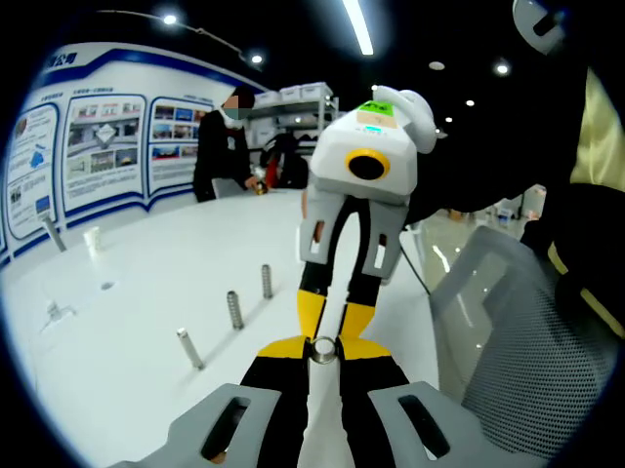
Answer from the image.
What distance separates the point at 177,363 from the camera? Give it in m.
approximately 0.171 meters
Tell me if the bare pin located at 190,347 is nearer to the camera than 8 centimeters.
no
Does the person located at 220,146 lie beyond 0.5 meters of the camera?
yes
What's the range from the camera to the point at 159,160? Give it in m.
approximately 1.609 meters
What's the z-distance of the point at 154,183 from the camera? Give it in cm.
approximately 163.6 centimeters
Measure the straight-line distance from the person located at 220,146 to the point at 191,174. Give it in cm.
approximately 127.1 centimeters
